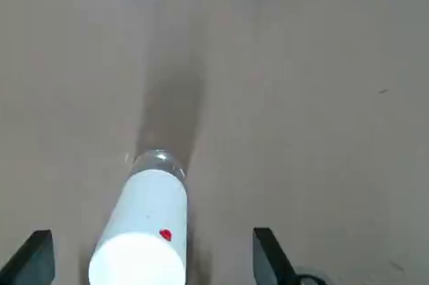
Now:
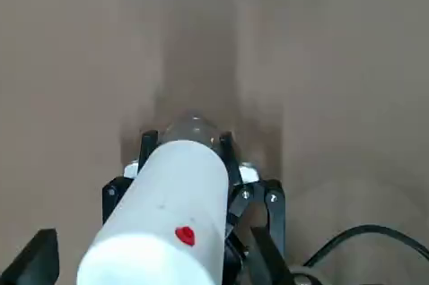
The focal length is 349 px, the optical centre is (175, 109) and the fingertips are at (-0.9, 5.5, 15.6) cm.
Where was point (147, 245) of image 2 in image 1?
[142, 239]
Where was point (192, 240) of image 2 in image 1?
[170, 238]
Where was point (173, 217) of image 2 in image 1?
[156, 223]
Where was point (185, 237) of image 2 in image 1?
[166, 236]
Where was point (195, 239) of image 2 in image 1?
[171, 237]
